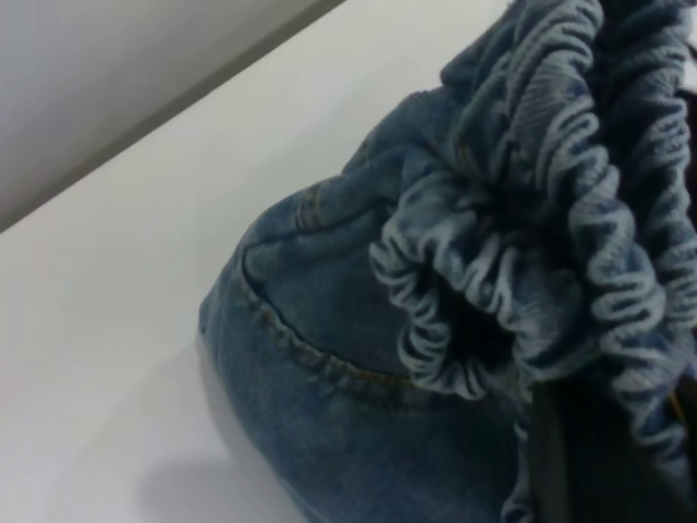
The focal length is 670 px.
depth from camera for the spot at pixel (255, 109)
I need it in inches. Leave out the unit. 20.5
What's the 3D distance the spot at pixel (601, 437) to the spot at pixel (255, 109)? I need it in inches. Leave out the unit. 18.1
How much is the distance from the spot at pixel (210, 499) to the spot at pixel (195, 155)? I need it in inches. Leave out the unit. 9.6
Tell me how far into the scene the spot at pixel (168, 246) sits, measured from the camera. I need it in inches. Leave out the unit. 17.8
